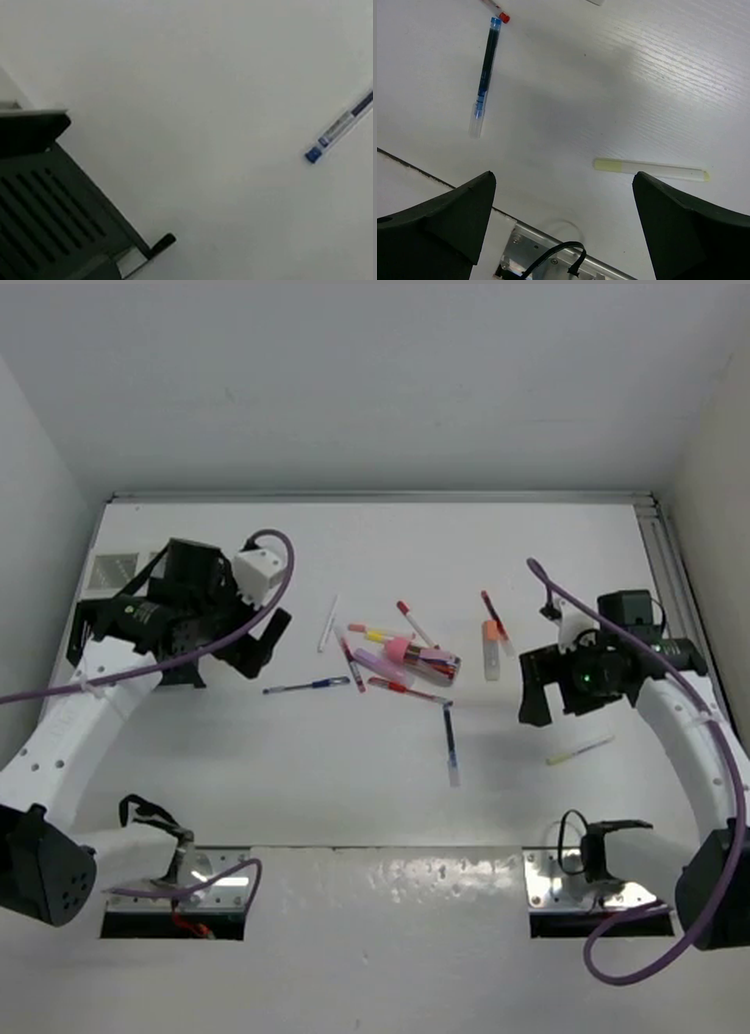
Operator: I need the actual distance from pixel (165, 133) to pixel (318, 269), not the on-screen one. (Unit: millimetres)
Robot: 128
Operator: Give me the depth of pixel (129, 184). (Unit: millimetres)
Robot: 368
Operator: In this picture, how far from the camera is pixel (317, 274) (millimetres)?
Robot: 333
Operator: What's the range from the camera to pixel (270, 132) (millimetres)?
Robot: 335
Operator: Distance between pixel (129, 184) and pixel (245, 224) please
(Unit: millimetres)
Robot: 79
Operator: In this picture, how far from the camera is pixel (318, 269) (millimetres)?
Robot: 332
